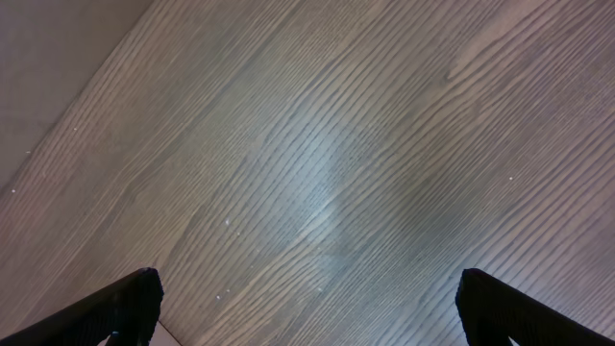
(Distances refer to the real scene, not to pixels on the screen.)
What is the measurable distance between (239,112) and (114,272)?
0.30 metres

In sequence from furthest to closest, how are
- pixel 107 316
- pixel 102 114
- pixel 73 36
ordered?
pixel 102 114
pixel 73 36
pixel 107 316

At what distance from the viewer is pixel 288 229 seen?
1.346 feet

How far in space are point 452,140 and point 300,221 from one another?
8.43 inches

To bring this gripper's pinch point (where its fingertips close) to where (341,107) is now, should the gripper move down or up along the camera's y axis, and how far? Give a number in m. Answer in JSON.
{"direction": "up", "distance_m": 0.118}

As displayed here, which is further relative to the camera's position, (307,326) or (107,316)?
(307,326)

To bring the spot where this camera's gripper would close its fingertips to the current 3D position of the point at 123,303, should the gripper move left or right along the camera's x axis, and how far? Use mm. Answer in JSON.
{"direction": "left", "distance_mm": 45}

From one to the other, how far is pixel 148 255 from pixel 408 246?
1.172 ft

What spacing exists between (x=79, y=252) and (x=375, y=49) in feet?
1.67

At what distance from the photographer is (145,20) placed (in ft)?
1.45

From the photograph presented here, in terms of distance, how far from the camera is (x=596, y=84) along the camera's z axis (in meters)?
0.35

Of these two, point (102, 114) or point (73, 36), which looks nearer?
point (73, 36)

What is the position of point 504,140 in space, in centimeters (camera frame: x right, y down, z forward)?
(23.9, -3.7, 37.0)

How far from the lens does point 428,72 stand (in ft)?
1.26

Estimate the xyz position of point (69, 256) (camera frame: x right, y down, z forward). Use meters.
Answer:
(-0.352, 0.126, 0.462)

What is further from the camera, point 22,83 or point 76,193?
point 76,193

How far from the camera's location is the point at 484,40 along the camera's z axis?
37.3 cm

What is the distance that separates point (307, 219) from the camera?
1.333 feet

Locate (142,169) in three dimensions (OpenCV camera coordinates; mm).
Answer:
(-231, -3, 443)

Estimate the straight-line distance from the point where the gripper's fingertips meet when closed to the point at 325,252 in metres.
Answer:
0.32

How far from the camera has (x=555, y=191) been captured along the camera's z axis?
14.21 inches

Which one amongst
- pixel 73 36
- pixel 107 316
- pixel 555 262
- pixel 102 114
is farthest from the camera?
pixel 102 114

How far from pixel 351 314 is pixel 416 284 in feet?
0.30

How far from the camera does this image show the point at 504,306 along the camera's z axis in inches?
2.86

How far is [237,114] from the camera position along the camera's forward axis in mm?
421

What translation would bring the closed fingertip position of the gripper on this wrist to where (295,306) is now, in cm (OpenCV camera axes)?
(-1.2, 14.2, 31.4)

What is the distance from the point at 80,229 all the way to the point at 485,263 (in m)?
0.56
